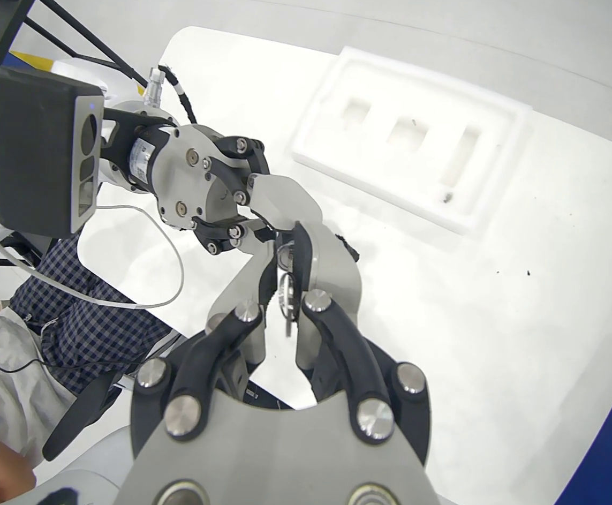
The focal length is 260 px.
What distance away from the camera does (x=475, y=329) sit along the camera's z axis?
397mm

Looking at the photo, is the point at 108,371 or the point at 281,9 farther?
the point at 281,9

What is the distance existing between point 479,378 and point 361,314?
197mm

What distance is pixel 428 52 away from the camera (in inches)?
40.39

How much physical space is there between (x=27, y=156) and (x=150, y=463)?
0.402 ft

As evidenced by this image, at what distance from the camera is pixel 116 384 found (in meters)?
0.61

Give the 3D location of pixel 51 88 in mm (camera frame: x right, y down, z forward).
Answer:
(-97, -62, 82)

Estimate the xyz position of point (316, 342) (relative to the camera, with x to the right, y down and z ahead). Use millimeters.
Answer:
(3, 31, 89)

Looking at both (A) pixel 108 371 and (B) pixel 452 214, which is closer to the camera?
(B) pixel 452 214

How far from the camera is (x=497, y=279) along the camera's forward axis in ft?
1.30

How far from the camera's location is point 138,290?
500mm

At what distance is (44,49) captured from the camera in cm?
141.2

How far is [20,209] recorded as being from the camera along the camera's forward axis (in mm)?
96

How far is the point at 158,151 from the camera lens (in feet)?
0.57

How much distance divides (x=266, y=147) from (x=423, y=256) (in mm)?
336

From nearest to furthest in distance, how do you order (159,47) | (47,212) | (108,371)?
1. (47,212)
2. (108,371)
3. (159,47)

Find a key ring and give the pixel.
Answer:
(285,289)

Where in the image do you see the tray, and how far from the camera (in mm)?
(409, 144), 402 mm

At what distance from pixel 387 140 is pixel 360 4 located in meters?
1.19
